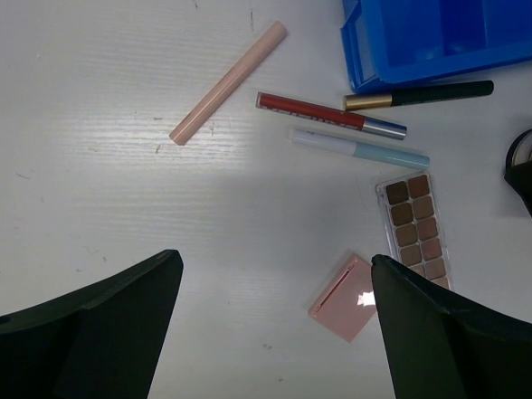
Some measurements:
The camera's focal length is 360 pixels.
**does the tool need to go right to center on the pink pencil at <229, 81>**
Nope

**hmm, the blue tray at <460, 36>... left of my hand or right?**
Right

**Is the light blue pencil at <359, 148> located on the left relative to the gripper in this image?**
Nope

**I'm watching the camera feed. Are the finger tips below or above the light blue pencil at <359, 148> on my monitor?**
Below

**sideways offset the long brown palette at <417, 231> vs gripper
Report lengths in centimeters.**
Right: 12.6 cm

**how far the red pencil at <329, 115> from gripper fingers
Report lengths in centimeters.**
Approx. 18.7 cm

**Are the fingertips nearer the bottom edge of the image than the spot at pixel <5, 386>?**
Nope

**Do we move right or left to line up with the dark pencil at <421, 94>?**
Right

